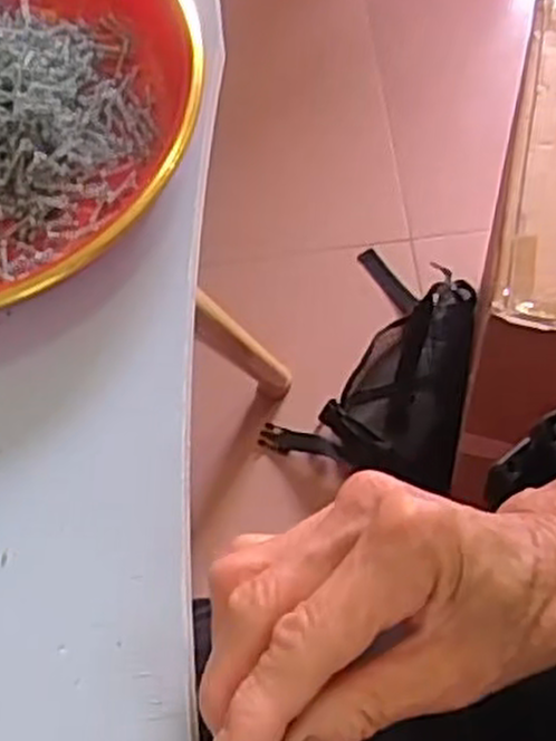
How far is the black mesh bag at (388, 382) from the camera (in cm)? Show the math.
Opposite edges: (374, 251), (314, 463)
Real size ≈ 26.1 cm
Apparent size = √((374 − 314)² + (463 − 251)²) = 220 px
Focal length ≈ 890 px
Distance = focal length × real size / apparent size = 890 × 26.1 / 220 = 105.6 cm
